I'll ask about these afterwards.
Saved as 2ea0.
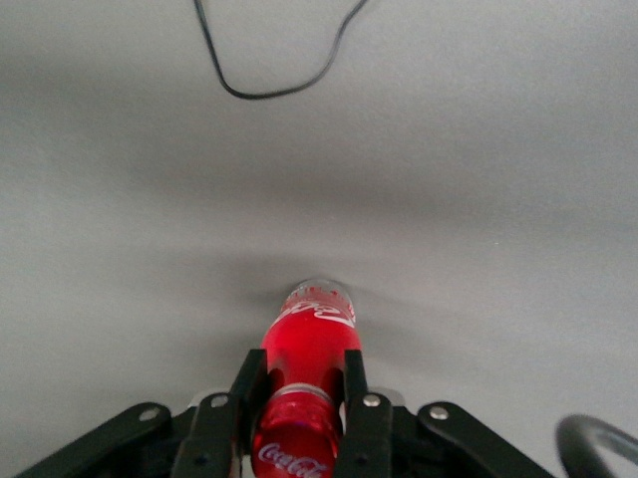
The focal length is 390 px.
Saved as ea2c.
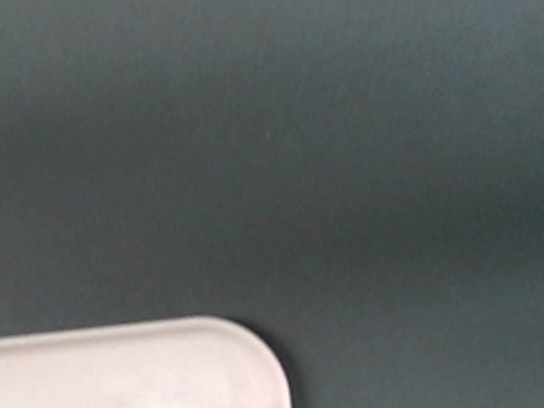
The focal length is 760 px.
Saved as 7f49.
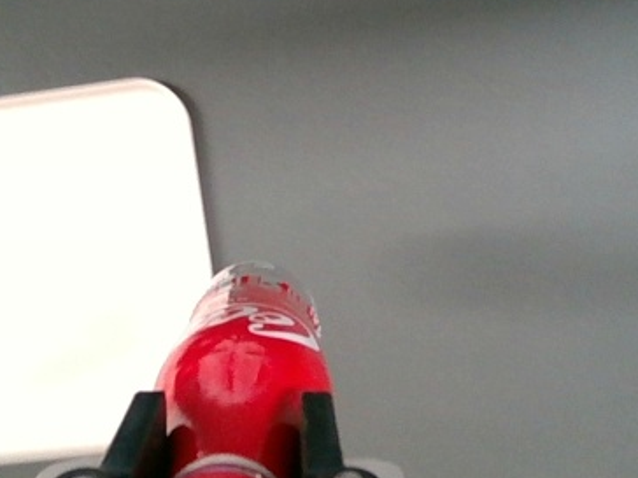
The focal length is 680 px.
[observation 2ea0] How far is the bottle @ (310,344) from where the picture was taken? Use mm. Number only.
160

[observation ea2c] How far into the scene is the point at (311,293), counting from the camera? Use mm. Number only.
307

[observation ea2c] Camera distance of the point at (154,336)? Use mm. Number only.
300

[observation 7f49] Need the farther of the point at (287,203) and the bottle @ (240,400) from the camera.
point at (287,203)

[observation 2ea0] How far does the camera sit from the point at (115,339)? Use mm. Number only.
296

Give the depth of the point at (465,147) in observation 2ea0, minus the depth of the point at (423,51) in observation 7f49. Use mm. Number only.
-183

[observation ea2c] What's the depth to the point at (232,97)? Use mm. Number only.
313

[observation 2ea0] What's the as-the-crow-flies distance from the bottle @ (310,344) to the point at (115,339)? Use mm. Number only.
210

